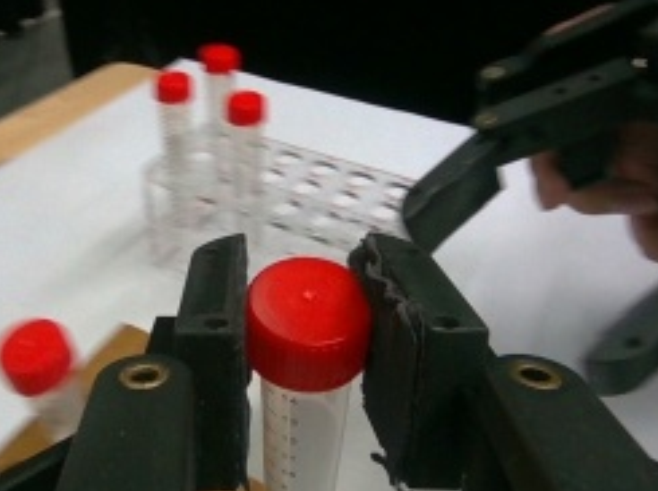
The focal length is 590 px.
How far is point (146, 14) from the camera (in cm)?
131.4
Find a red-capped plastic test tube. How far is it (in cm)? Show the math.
Pixel: (33, 352)
Opposite edges: (19, 392), (71, 365)
Apparent size = √((71 − 19)² + (392 − 365)²) = 59 px
Actual size ≈ 1.5 cm
Distance = focal length × actual size ÷ apparent size = 590 × 1.5 ÷ 59 = 15.0 cm
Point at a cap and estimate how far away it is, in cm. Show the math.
Pixel: (307, 307)
Opposite edges: (308, 258), (308, 390)
Apparent size = 390 − 258 = 132 px
Actual size ≈ 2.2 cm
Distance = focal length × actual size ÷ apparent size = 590 × 2.2 ÷ 132 = 9.8 cm
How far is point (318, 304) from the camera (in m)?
0.09
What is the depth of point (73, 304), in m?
0.36
